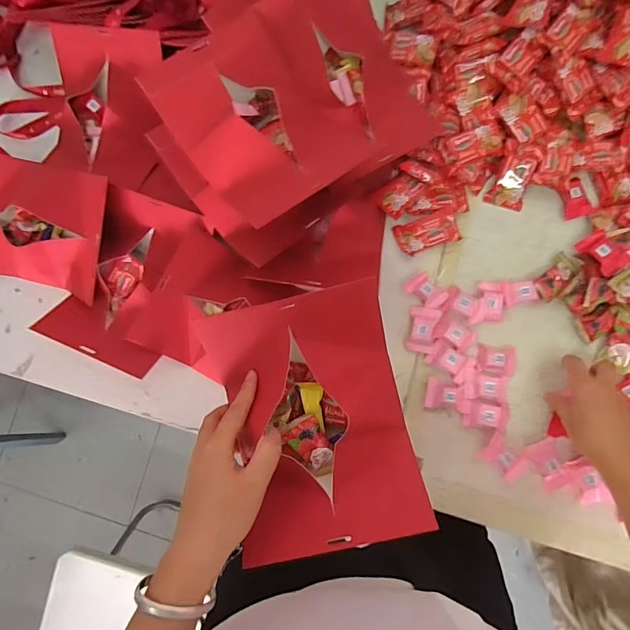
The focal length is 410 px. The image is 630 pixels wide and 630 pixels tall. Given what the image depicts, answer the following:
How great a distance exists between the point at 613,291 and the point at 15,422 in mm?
1568

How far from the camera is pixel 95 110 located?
1.805ft

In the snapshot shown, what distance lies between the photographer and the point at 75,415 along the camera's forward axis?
1290mm

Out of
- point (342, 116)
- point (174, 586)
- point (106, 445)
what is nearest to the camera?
point (174, 586)

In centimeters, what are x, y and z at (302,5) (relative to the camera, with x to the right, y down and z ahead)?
(-1.4, -34.8, 46.5)

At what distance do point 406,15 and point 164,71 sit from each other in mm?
339

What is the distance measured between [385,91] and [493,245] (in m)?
0.24

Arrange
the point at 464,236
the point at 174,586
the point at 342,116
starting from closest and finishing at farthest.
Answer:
the point at 174,586
the point at 342,116
the point at 464,236

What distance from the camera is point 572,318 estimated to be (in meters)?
0.50

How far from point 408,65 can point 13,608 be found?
1650 mm

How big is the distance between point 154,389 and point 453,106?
1.727 feet

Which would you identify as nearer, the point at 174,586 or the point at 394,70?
the point at 174,586

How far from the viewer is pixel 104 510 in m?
1.24

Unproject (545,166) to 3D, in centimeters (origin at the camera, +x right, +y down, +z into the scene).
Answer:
(28.7, -18.6, 51.6)

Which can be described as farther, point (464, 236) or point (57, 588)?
point (57, 588)

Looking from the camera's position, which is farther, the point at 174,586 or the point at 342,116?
the point at 342,116

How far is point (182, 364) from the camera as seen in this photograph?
530 mm

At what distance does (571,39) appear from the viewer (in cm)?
47.6

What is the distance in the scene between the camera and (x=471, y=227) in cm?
53.7

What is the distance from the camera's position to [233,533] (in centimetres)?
29.4

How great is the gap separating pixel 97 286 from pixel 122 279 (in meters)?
0.03

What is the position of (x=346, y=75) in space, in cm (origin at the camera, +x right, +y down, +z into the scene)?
(3.6, -27.8, 47.9)

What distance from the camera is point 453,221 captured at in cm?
52.0
